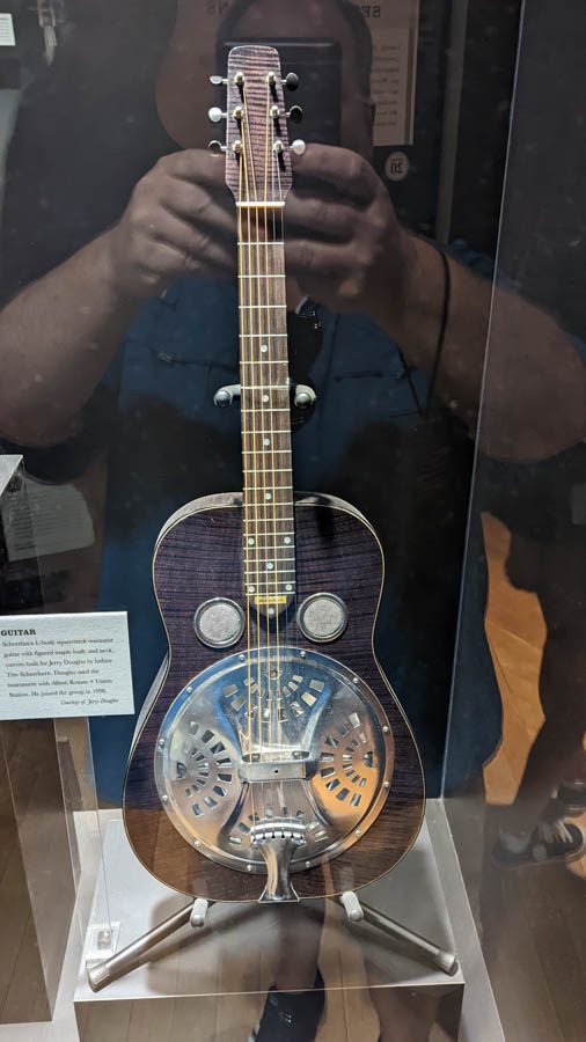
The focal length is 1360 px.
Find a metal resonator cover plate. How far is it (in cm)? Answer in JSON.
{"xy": [273, 756], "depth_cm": 152.1}
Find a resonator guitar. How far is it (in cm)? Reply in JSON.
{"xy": [269, 618], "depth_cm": 151.2}
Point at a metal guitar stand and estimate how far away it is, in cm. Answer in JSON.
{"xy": [200, 911], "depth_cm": 157.2}
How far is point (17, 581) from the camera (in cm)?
153.2
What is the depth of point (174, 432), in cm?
158.9
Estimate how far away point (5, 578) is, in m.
1.511
